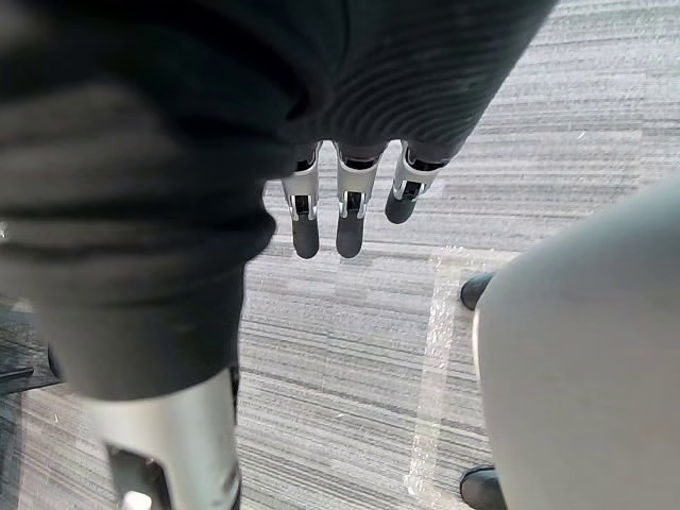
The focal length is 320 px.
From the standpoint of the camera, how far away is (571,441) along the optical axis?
134 millimetres

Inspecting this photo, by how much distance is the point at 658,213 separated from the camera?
0.130 metres

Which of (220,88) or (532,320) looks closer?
(220,88)

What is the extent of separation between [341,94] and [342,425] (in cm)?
55.4

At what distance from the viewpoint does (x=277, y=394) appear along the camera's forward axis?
0.586m

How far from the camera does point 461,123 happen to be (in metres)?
0.085

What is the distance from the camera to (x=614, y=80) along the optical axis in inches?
18.11

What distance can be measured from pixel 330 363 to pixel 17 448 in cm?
93.7

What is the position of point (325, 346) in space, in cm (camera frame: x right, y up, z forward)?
(-0.9, -14.0, 56.4)

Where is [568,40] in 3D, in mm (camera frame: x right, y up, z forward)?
(368, 349, 489)

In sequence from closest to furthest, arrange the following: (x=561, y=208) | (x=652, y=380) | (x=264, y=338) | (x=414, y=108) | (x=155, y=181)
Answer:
(x=155, y=181)
(x=414, y=108)
(x=652, y=380)
(x=561, y=208)
(x=264, y=338)

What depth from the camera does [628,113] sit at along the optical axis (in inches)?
17.59

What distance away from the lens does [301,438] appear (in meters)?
0.558

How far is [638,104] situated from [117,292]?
25.75 inches

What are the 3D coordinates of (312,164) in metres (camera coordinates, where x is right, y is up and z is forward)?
(-0.007, 0.040, 0.125)

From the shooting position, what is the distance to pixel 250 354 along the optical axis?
0.622m

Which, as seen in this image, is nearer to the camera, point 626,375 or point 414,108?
point 414,108

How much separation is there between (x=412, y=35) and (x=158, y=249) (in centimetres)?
5.6

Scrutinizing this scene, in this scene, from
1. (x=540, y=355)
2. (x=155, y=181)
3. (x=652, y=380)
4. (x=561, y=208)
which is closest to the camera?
(x=155, y=181)

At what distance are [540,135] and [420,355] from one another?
384 mm

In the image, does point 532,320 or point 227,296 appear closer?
point 227,296

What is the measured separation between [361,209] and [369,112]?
0.089m

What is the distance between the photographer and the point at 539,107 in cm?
49.4
